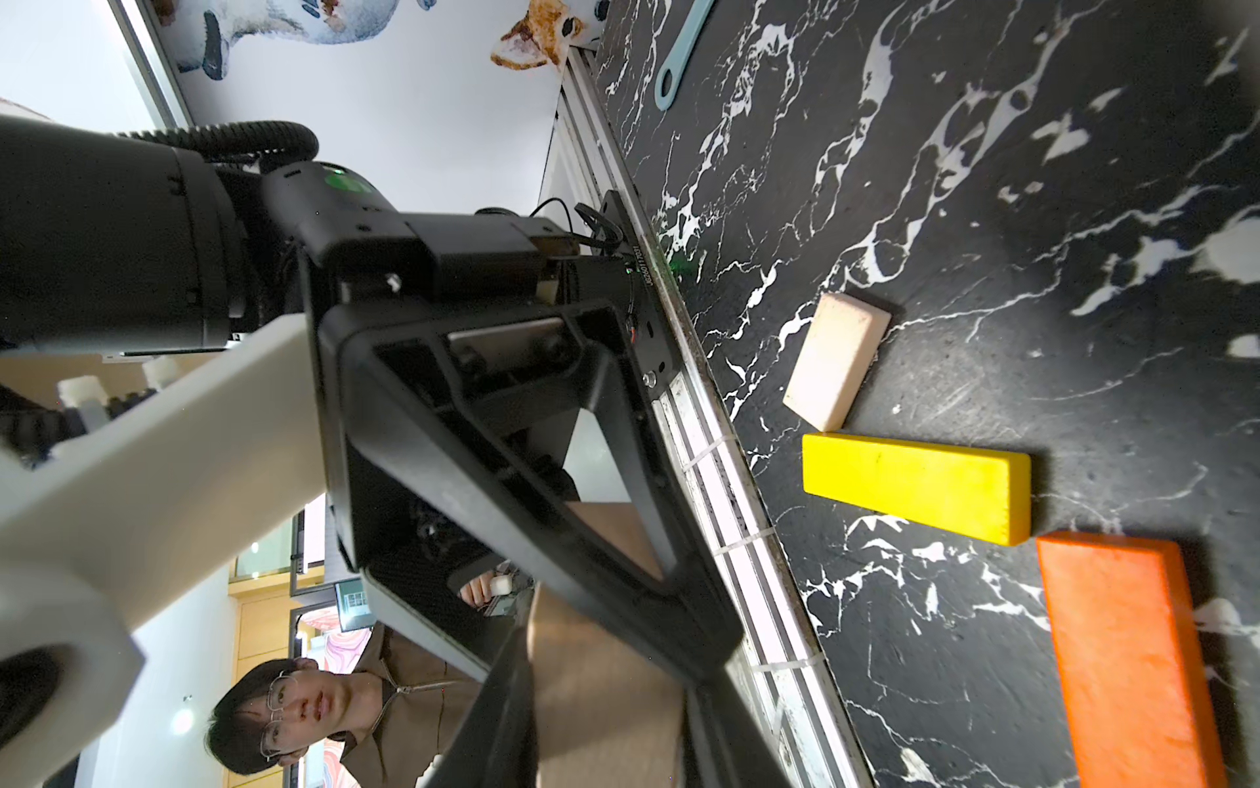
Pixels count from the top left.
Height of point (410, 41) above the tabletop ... 7 in
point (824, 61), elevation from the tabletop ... 0 in
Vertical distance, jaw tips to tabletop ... 7 in
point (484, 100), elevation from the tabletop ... 4 in
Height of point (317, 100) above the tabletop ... 11 in
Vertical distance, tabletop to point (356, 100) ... 9 in
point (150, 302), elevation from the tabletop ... 10 in
